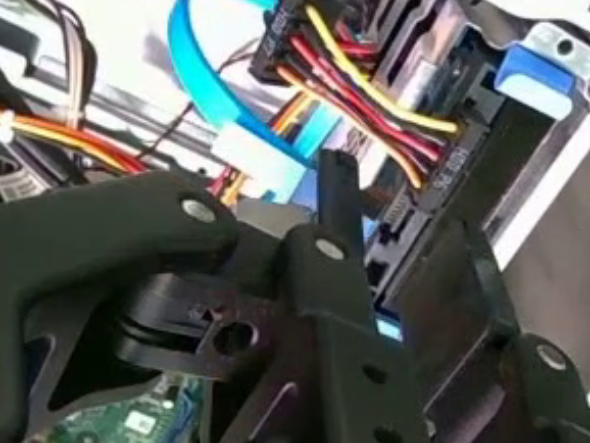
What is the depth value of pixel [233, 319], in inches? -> 4.3 inches
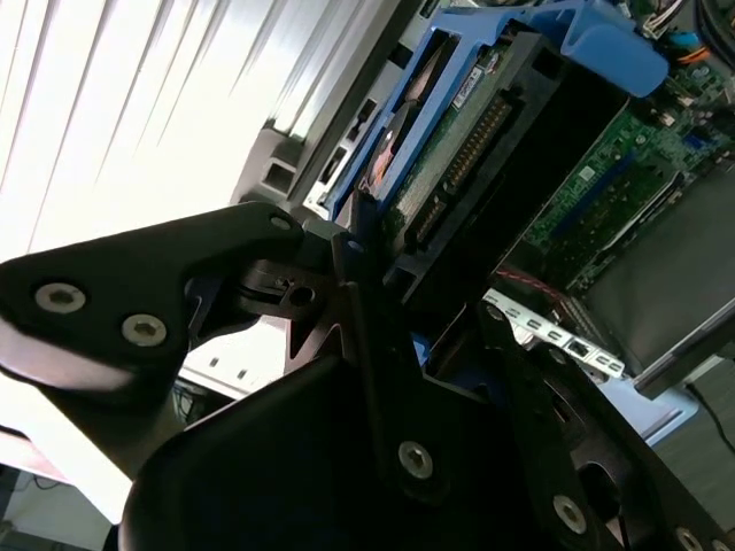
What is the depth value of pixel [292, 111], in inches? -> 17.0 inches
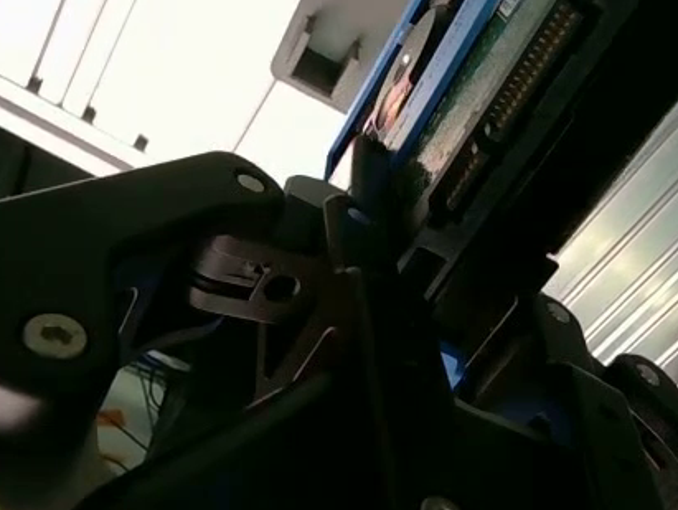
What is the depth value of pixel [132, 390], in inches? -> 57.4 inches
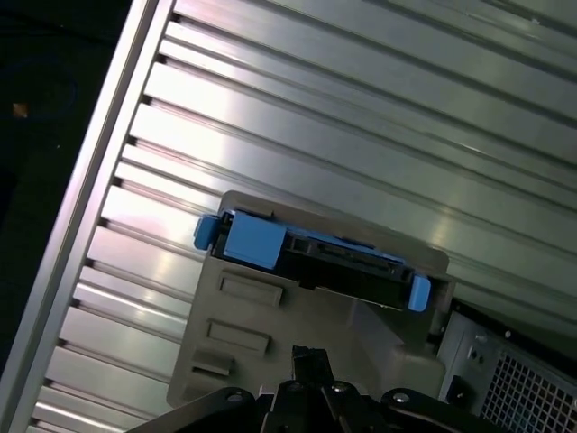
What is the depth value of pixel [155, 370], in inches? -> 13.0 inches
